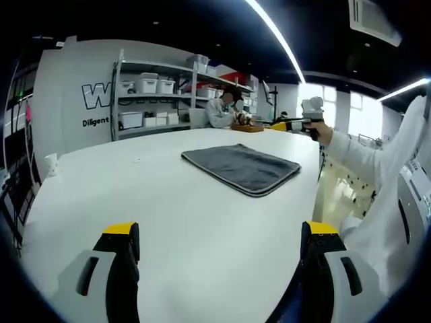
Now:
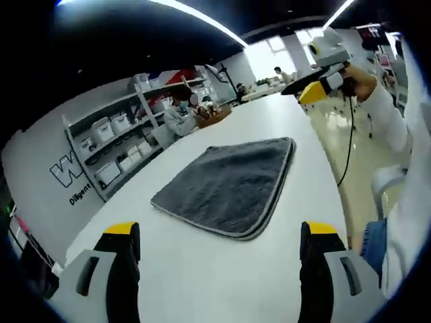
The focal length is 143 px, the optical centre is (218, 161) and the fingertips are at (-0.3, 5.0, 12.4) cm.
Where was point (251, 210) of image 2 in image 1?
[260, 183]
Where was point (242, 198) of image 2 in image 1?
[256, 177]
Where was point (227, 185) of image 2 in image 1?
[248, 168]
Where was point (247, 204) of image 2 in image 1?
[258, 180]
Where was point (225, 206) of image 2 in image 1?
[244, 176]
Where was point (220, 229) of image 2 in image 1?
[238, 184]
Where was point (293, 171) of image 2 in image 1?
[292, 181]
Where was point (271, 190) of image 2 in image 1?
[275, 180]
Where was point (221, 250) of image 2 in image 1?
[231, 197]
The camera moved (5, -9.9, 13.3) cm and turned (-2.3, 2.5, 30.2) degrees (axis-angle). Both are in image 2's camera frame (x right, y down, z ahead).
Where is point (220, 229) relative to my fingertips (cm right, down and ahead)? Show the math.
In image 1: (238, 184)
Lens distortion: too large to triangulate
Estimated depth: about 22.1 cm
Right of the camera: about 0.4 cm
Down from the camera: about 11.3 cm
From the fingertips = (right, down, depth) - fingertips = (0.4, 11.3, 22.1) - (-0.3, 5.0, 12.4) = (0.7, 6.3, 9.7) cm
Between the fingers? no
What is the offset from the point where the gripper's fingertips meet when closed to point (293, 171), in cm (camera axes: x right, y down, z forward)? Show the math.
In image 1: (292, 181)
Lens distortion: too large to triangulate
Estimated depth: about 27.3 cm
Right of the camera: about 16.0 cm
Down from the camera: about 2.2 cm
From the fingertips = (right, down, depth) - fingertips = (16.0, 2.2, 27.3) - (-0.3, 5.0, 12.4) = (16.3, -2.8, 14.9) cm
Between the fingers? no
